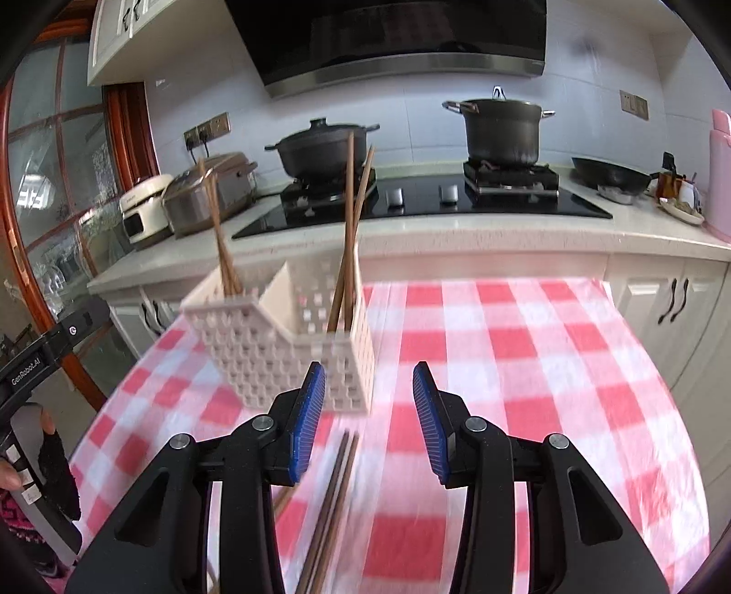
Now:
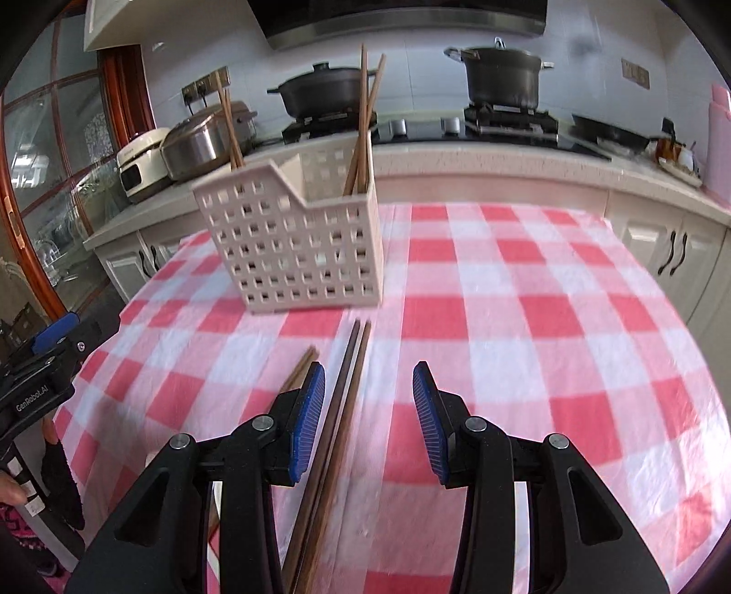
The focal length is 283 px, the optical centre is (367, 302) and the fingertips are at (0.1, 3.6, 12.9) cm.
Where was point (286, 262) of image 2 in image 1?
[278, 379]
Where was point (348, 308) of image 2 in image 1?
[339, 415]
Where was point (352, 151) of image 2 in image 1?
[338, 266]
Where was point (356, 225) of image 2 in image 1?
[342, 356]
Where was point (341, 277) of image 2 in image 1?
[331, 393]
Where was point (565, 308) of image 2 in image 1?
[549, 412]
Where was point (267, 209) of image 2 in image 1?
[255, 336]
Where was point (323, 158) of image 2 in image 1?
[311, 269]
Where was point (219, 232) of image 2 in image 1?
[211, 347]
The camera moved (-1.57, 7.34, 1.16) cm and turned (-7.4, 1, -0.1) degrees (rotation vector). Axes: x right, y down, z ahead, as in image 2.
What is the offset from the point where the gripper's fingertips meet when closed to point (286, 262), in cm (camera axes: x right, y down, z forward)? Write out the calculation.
Match in image 1: (278, 379)
Lens distortion: too large to triangulate
Depth ≈ 24.0 cm
Right of the camera ≈ -7.2 cm
Down from the camera ≈ -3.5 cm
From the fingertips = (right, down, depth) - fingertips = (-7.2, -3.5, 24.0) - (0.1, 3.6, 12.9) = (-7.3, -7.1, 11.1) cm
Is that point where the fingertips would close? no
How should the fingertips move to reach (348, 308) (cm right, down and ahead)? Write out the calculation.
Match in image 1: (339, 415)
Lens distortion: too large to triangulate
Depth ≈ 27.0 cm
Right of the camera = (x - centre x) × depth / focal length = (348 - 367) × 27.0 / 283 = -1.8 cm
Down from the camera = (y - centre y) × depth / focal length = (308 - 302) × 27.0 / 283 = 0.6 cm
From the fingertips = (right, down, depth) - fingertips = (-1.8, 0.6, 27.0) - (0.1, 3.6, 12.9) = (-1.9, -3.0, 14.1) cm
Is that point where the fingertips would close? no
